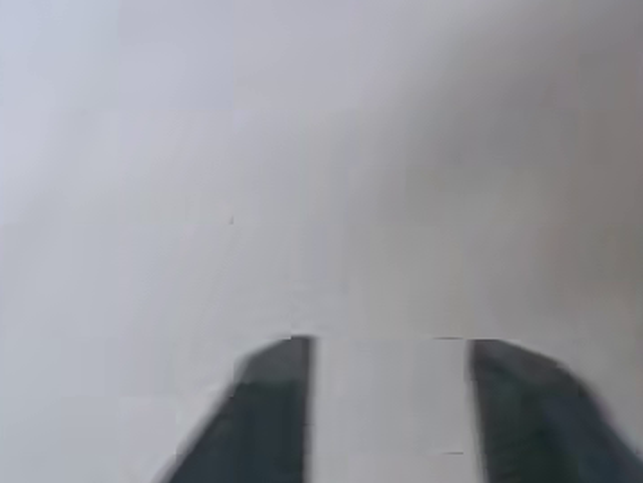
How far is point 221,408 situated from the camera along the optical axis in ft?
0.241

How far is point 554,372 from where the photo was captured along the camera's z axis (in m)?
0.077

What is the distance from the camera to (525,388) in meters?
0.073

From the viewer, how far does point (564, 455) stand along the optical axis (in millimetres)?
64

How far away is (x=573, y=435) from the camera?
0.065m

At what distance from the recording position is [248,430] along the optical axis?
0.230ft

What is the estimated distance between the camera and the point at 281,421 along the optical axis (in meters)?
0.071

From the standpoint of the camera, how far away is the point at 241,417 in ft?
0.236

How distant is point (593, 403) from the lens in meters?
0.071
